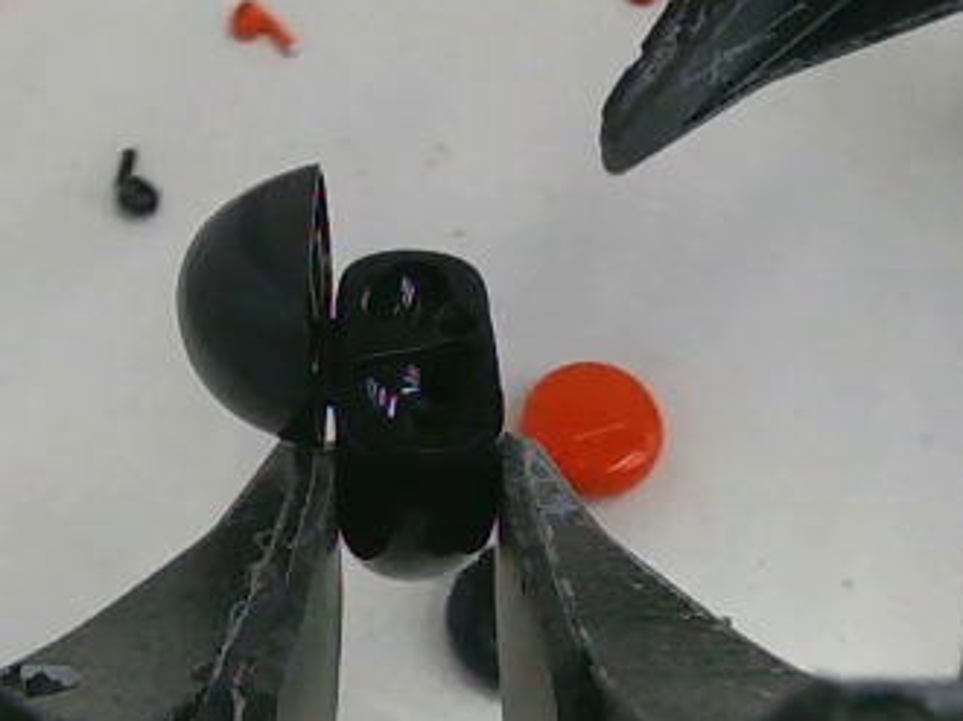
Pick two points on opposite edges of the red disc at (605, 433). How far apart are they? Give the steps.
Actual span ≈ 4.6 cm
Endpoints: (551, 375), (645, 475)
Span in the image = √((645 − 551)² + (475 − 375)²) = 137 px
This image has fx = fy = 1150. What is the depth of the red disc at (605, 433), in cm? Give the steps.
Distance from the camera = focal length × actual span ÷ span in the image = 1150 × 4.6 ÷ 137 = 38.6 cm
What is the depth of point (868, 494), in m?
0.398
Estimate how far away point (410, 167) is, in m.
0.459
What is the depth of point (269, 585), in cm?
9.4
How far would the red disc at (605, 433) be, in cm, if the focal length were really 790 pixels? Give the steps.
Distance from the camera = focal length × actual span ÷ span in the image = 790 × 4.6 ÷ 137 = 26.5 cm
